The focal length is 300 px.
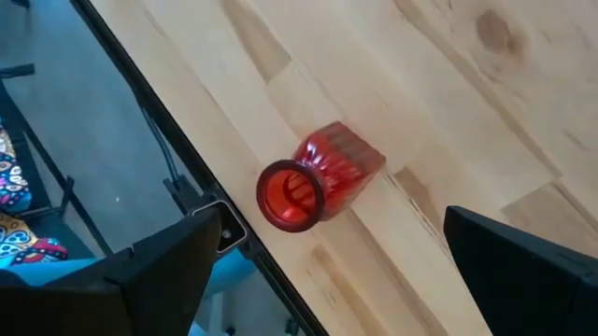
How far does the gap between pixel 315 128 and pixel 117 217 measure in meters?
1.751

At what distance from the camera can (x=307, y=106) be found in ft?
0.838

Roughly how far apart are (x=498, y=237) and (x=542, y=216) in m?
0.168

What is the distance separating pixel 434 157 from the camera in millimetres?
225

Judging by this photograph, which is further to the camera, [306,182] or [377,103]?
[377,103]

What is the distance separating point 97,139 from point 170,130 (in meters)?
1.613

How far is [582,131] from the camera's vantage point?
0.191 m

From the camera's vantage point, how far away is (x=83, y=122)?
1.622 m

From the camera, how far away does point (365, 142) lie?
0.240m

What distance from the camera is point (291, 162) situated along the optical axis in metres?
0.149

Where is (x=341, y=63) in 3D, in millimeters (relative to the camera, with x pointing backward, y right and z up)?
(-239, 29, 83)

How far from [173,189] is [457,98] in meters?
0.244

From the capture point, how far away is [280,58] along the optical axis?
10.14 inches

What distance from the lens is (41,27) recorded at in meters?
1.636

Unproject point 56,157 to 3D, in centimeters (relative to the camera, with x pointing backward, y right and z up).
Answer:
(-176.0, -145.5, 6.4)

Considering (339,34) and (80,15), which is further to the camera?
(80,15)

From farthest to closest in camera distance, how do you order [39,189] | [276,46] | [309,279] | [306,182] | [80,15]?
[39,189], [80,15], [309,279], [276,46], [306,182]
